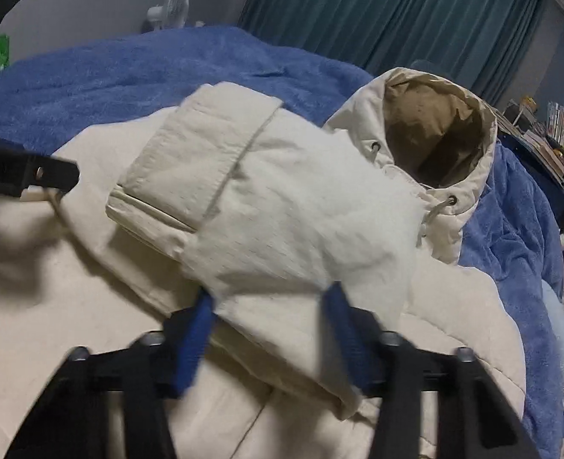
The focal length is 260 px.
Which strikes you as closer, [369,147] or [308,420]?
[308,420]

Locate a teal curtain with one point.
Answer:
(380, 7)

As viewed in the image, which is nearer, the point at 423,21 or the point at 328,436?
the point at 328,436

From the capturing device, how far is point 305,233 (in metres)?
0.110

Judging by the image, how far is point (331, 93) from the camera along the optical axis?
59.4 cm

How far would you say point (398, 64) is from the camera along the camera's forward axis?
155.4 cm

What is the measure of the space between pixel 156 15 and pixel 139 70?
1397mm

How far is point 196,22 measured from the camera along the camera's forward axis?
153.3cm

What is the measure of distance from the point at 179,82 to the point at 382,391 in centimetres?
44.9

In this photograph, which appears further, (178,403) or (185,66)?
(185,66)

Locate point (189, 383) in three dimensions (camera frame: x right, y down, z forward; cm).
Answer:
(-2.8, 4.8, 6.8)

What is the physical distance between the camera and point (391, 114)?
0.340 metres

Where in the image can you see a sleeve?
(264, 209)

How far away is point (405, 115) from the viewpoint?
335 millimetres

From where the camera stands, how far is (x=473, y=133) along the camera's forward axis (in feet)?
1.030

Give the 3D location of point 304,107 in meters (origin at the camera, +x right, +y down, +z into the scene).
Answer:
(0.044, -0.227, 0.453)

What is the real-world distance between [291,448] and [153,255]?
127 mm

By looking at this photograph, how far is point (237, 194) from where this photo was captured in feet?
0.361

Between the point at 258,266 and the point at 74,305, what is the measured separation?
0.350 feet
